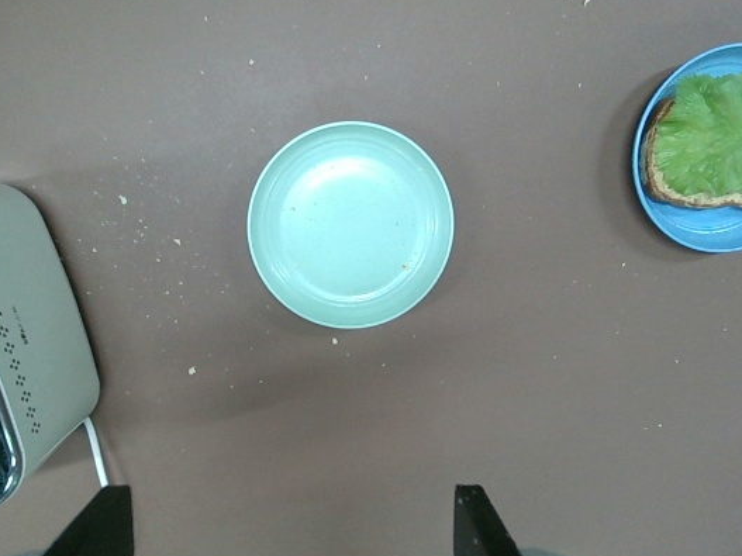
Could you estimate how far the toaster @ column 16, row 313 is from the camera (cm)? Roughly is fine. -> 42
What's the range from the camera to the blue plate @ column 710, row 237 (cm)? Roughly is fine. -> 55
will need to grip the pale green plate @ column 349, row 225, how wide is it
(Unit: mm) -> 200
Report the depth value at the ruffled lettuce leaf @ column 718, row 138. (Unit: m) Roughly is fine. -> 0.52
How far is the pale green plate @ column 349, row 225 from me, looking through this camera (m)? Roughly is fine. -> 0.54
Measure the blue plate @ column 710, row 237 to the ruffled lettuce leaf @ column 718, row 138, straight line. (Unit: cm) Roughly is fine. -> 10
